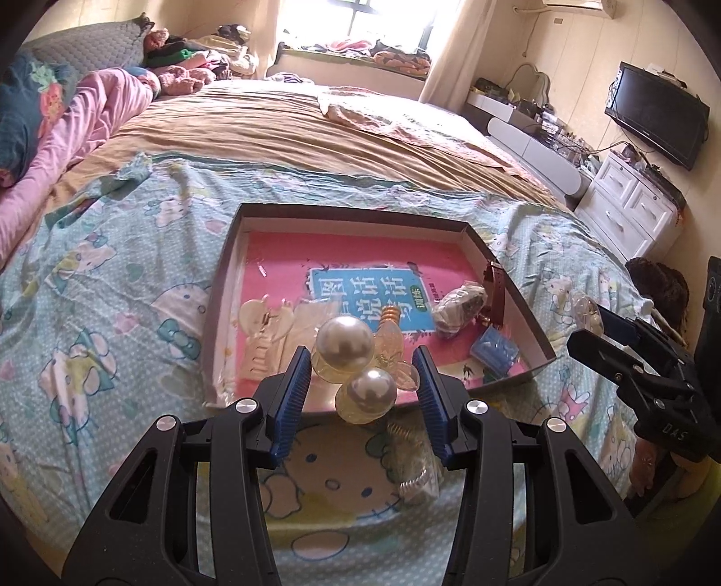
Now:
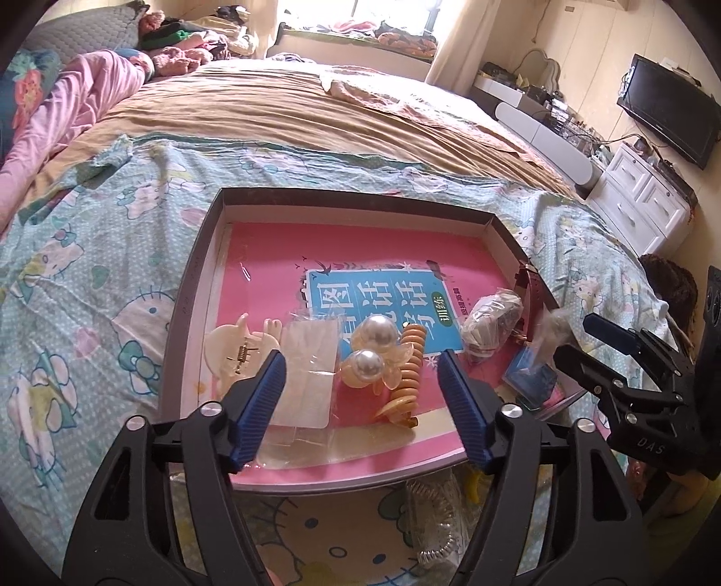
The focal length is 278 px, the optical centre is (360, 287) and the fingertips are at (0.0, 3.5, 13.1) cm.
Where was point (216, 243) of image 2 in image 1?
[237, 247]
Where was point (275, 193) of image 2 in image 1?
[283, 208]
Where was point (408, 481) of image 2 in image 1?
[389, 424]
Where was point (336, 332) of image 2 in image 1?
[334, 311]
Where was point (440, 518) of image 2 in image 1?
[415, 454]
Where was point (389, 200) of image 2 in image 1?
[377, 214]
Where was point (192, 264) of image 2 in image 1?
[221, 264]
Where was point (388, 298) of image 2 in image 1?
[374, 289]
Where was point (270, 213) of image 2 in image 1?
[279, 225]
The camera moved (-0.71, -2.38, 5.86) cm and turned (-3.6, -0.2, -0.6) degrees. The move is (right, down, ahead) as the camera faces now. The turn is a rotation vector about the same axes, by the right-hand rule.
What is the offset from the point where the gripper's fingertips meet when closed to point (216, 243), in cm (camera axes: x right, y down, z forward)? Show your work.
Match in image 1: (237, 247)
Lens distortion: too large to triangulate
Depth ≈ 20.6 cm
Right of the camera ≈ -11.8 cm
Down from the camera ≈ -3.7 cm
Offset = (right, down, depth) − fingertips = (-11.8, -3.7, 20.6) − (0.0, 3.5, 13.1) = (-11.8, -7.2, 7.5) cm
Between the fingers? no
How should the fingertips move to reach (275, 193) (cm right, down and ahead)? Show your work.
Match in image 1: (283, 208)
Lens distortion: small
With the camera's turn undone = (283, 208) rotated by (3.6, 0.2, 0.6) degrees = (283, 188)
Disparity in x = 283 − 275 = 8 px, too small to triangulate
Depth ≈ 23.1 cm
Right of the camera ≈ -7.6 cm
Down from the camera ≈ -8.5 cm
Offset = (right, down, depth) − fingertips = (-7.6, -8.5, 23.1) − (0.0, 3.5, 13.1) = (-7.6, -12.0, 10.0) cm
Between the fingers? no
